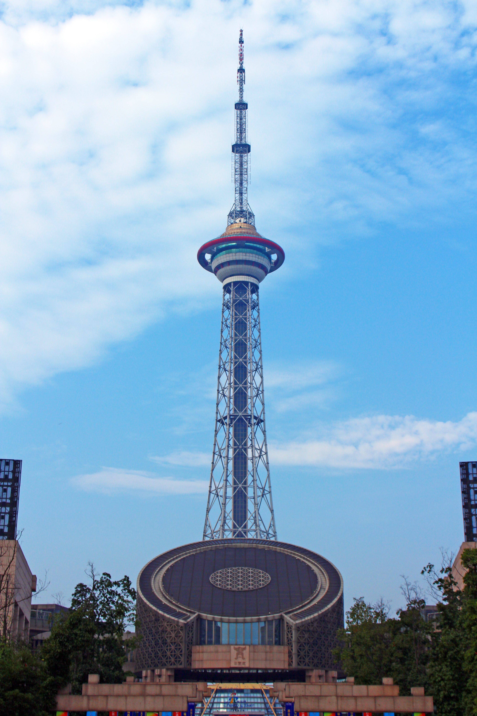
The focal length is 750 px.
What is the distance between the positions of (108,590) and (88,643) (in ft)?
21.3

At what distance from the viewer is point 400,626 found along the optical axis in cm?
6053

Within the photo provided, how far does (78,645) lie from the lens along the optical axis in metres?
49.0

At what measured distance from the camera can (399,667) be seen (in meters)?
58.7

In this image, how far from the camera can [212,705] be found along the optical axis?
6184 cm

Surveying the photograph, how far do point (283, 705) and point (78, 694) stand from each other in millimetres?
13841

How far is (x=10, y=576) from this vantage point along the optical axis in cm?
7725

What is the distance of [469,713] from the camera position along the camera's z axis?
1783 inches

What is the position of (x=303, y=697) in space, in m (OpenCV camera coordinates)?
(3.46, 17.95, 39.62)

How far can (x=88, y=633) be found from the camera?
5050cm

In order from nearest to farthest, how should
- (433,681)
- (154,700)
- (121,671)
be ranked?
(154,700), (433,681), (121,671)

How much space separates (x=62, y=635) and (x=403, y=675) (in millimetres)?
27144

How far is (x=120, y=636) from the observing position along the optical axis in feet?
186

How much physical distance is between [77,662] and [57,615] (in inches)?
264

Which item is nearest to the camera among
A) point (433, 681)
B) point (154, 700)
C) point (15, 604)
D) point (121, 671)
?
point (154, 700)

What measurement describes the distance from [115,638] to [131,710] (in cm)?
1896

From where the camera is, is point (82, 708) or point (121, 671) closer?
point (82, 708)

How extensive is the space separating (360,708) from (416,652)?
823 inches

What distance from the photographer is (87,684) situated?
39844mm

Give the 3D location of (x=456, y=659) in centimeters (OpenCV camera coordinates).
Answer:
(1425, 1964, 4894)

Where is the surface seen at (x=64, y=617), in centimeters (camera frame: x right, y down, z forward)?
(-1296, 1931, 5591)

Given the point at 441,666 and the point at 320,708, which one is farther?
the point at 441,666

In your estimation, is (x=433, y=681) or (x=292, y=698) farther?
(x=433, y=681)
